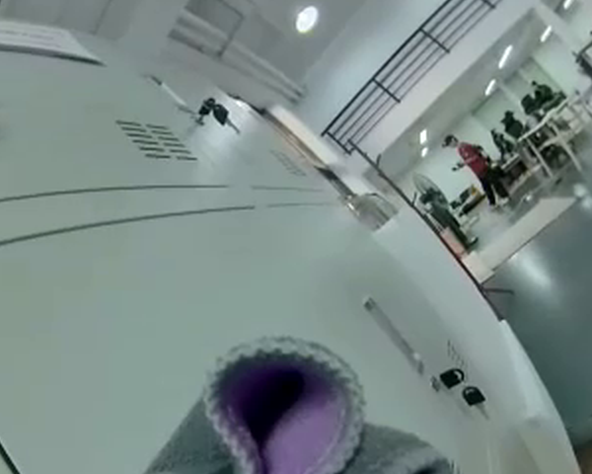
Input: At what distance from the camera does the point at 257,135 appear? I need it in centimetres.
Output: Its depth is about 55.1 centimetres.
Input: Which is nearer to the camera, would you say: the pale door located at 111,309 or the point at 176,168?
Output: Going with the pale door located at 111,309.
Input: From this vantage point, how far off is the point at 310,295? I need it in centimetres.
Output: 24.7 centimetres from the camera.
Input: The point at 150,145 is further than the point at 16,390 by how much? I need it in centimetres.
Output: That's about 19.0 centimetres.
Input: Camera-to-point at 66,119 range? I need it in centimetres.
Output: That's 19.7 centimetres.
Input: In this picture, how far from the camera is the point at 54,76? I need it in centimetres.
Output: Close to 23.8 centimetres.
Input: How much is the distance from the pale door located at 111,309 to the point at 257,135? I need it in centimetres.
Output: I get 48.8 centimetres.
